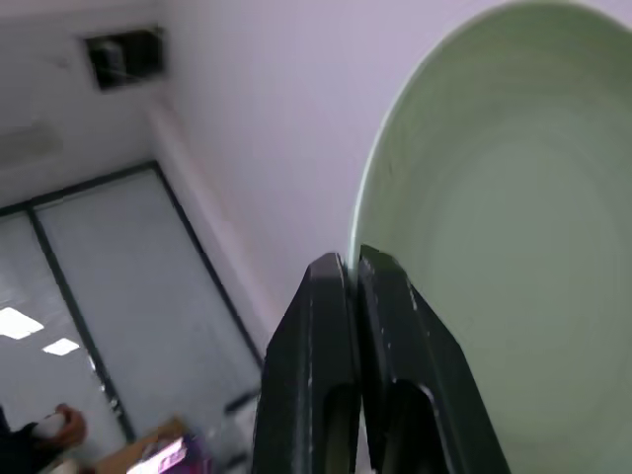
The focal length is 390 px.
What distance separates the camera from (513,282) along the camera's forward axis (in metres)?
0.131

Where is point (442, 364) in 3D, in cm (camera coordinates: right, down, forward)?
(2.2, 2.1, 6.4)

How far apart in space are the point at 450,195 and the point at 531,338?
2.20 inches

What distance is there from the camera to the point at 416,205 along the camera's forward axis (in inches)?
4.79

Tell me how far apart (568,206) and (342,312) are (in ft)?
0.380

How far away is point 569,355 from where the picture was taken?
0.133m

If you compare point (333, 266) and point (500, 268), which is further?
point (500, 268)

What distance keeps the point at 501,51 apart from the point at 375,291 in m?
0.097

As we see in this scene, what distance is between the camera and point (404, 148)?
113 mm

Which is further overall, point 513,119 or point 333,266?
point 513,119

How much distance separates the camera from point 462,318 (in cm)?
12.7

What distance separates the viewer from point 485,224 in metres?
0.130

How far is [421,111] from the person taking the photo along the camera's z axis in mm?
113

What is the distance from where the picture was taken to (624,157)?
14.6cm

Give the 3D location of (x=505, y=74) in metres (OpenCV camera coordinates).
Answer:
(0.064, -0.054, 0.127)

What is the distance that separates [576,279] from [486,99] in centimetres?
7.1

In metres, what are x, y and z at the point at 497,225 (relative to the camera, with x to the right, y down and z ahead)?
(0.063, -0.004, 0.131)

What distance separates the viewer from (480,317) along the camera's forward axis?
12.8cm

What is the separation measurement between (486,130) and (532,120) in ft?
0.072

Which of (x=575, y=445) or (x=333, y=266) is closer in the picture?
(x=333, y=266)

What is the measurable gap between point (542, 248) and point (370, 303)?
0.093 metres
